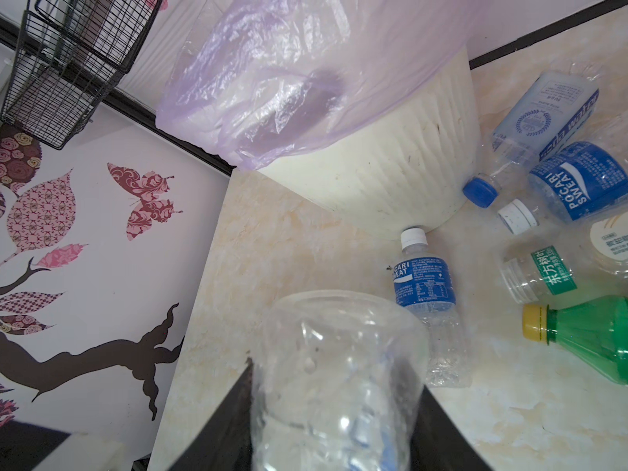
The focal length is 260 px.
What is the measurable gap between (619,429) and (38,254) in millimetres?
864

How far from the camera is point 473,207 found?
12.77 inches

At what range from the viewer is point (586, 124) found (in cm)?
27.1

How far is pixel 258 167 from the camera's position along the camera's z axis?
0.179 meters

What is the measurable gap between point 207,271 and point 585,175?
0.723 meters

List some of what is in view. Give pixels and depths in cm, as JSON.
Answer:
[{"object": "pink bag", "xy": [287, 81], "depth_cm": 13.4}, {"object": "Pocari bottle", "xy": [421, 281], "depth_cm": 27.9}]

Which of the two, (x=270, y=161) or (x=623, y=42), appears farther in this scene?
(x=623, y=42)

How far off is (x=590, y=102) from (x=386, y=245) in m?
0.262

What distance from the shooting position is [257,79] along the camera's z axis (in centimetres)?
13.5

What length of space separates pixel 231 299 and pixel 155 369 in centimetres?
29.1

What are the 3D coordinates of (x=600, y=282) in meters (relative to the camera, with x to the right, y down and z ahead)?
(0.236, 0.036, 0.207)

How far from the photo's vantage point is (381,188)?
0.815ft

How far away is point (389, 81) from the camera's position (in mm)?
138

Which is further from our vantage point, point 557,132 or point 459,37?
point 557,132

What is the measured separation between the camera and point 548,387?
0.777 ft

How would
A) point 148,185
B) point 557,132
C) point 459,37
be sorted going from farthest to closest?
point 148,185, point 557,132, point 459,37

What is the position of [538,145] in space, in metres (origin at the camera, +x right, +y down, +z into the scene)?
(0.228, -0.086, 0.252)

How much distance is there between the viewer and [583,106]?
0.793 ft
